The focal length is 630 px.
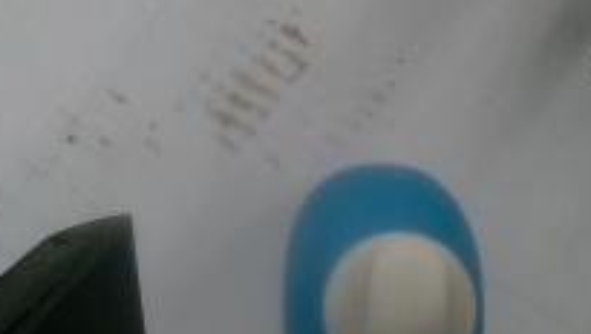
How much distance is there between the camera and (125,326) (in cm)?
9.4

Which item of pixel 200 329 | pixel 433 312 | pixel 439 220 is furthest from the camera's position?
pixel 200 329

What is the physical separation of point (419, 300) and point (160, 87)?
0.235 m

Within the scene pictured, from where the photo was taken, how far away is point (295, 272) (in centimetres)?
15.7

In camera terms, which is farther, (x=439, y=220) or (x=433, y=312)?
(x=439, y=220)

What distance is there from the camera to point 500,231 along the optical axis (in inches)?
12.51

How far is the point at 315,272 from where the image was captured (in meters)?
0.146

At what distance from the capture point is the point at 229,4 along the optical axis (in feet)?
1.086

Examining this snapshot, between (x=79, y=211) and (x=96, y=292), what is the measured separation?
0.820ft

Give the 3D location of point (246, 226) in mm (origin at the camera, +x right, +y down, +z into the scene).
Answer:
(-24, 30, 319)

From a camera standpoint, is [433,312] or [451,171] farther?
[451,171]

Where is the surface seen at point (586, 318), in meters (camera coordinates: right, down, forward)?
(0.152, 0.079, 0.312)

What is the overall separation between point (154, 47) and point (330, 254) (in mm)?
217

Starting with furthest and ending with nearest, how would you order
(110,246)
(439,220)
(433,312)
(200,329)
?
(200,329), (439,220), (433,312), (110,246)

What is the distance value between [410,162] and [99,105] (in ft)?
0.529

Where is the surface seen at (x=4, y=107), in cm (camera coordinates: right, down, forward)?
(-14.6, -2.9, 32.8)

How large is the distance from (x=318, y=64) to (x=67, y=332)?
0.864 ft

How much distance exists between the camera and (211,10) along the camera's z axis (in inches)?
13.02

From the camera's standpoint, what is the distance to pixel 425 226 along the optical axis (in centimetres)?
14.1

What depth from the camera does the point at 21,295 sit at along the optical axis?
0.075 m

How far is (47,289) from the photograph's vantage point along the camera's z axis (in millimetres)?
76

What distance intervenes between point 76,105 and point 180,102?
0.052 meters

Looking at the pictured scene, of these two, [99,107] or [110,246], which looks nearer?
[110,246]
